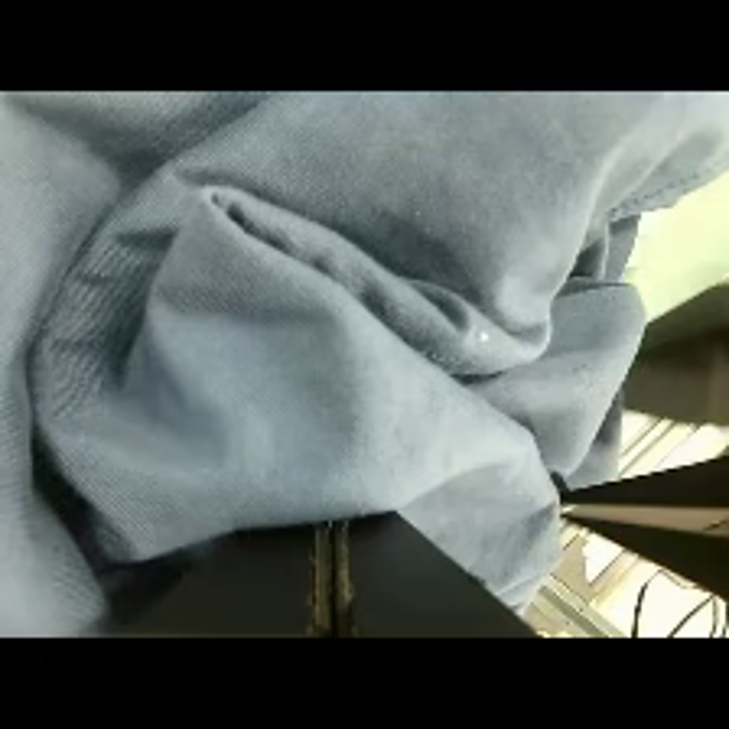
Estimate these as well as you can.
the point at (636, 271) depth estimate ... 35.6 cm
